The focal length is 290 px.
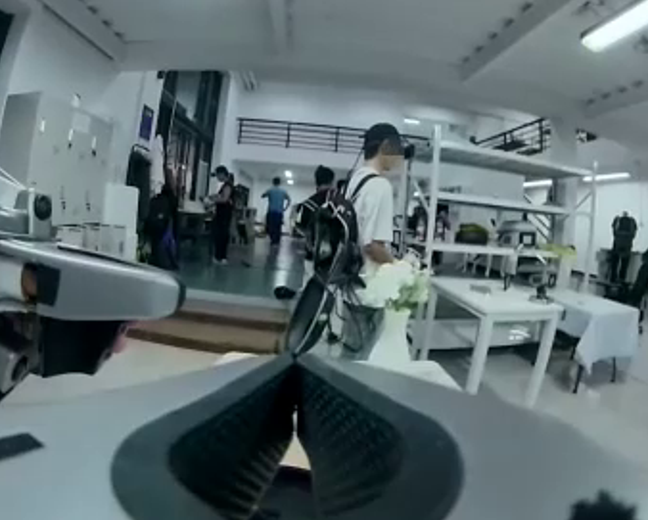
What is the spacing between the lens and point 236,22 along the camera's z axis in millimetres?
2000

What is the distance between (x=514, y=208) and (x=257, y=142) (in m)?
3.30

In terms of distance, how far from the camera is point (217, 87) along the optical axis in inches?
140.13

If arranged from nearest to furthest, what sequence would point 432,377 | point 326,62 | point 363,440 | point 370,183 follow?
point 363,440 → point 432,377 → point 370,183 → point 326,62

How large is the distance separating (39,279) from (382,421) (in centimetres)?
16.0

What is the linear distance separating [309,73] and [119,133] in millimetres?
2127

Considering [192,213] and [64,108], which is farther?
[192,213]

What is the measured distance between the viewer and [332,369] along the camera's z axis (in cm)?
10.5

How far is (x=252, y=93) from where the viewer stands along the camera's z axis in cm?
362.4

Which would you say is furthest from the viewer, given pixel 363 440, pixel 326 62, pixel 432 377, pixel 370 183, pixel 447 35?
pixel 326 62

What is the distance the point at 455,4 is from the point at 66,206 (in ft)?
11.29

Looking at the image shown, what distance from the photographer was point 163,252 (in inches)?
127.74

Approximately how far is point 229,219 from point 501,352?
3.65m

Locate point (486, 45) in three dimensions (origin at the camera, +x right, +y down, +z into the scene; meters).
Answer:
(1.567, -1.929, 2.059)

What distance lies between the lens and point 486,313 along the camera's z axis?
59.54 inches

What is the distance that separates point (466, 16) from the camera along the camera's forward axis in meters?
1.74

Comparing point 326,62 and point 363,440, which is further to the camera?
point 326,62

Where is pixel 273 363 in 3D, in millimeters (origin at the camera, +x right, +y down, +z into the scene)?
(-19, 40, 109)

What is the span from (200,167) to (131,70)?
1689mm

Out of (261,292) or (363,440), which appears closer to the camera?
(363,440)

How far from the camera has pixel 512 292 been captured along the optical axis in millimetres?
1973

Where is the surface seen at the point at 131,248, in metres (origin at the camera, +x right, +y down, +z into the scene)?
(-1.934, -0.064, 2.563)

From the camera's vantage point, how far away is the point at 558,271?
8.798ft
